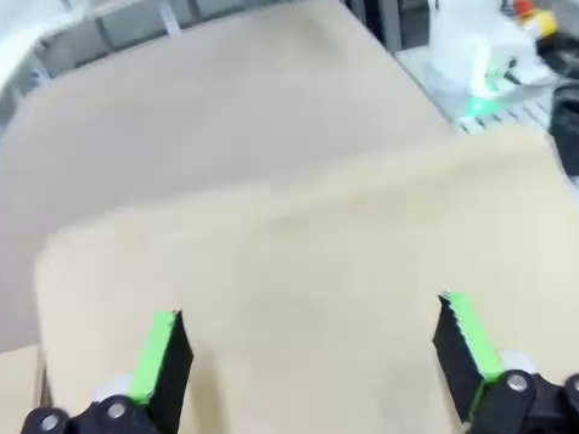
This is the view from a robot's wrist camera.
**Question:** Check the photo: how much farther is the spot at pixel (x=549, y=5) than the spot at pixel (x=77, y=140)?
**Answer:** 208 mm

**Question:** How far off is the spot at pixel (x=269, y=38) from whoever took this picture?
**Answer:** 616 mm

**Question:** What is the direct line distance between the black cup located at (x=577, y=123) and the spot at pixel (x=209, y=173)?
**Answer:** 441 mm

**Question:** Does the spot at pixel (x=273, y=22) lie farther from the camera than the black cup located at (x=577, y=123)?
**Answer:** yep

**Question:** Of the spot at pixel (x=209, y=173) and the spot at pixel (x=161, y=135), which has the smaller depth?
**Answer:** the spot at pixel (x=209, y=173)

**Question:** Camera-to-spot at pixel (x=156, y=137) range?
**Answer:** 488 mm

